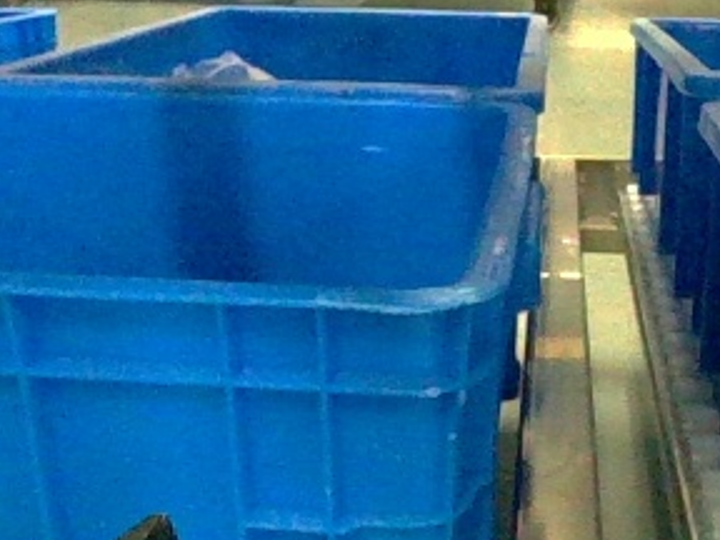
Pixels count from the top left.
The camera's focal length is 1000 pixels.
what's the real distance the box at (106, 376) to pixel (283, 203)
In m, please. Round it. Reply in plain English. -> The vector from the box at (106, 376) to pixel (283, 203) has a length of 0.33 m.
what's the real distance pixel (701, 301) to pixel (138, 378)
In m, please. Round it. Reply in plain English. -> The vector from pixel (701, 301) to pixel (138, 378) has a length of 0.39 m.
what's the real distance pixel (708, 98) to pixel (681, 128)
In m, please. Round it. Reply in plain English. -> The vector from pixel (708, 98) to pixel (681, 128) has a length of 0.03 m.
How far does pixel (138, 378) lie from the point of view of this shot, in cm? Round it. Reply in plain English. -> The estimated depth of pixel (138, 378) from the camera is 31 cm.
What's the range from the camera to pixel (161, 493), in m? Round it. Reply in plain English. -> Along the camera's viewing axis, pixel (161, 493) is 0.32 m out.
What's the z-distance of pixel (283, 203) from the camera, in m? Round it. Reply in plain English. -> From the viewpoint of this photo, pixel (283, 203) is 0.63 m away.
